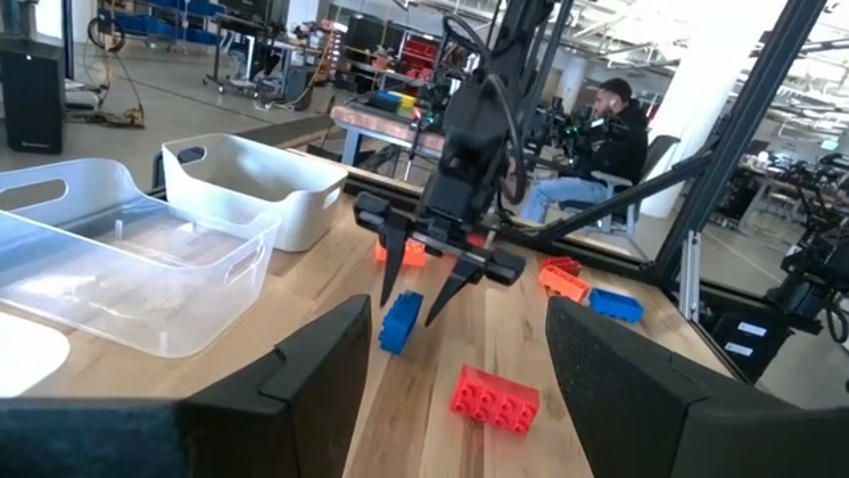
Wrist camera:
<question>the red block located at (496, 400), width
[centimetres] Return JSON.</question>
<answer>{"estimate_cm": 3}</answer>
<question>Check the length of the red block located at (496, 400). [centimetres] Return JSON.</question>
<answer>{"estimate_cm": 6}</answer>
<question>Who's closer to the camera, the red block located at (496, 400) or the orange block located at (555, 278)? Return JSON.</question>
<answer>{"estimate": "red block"}</answer>
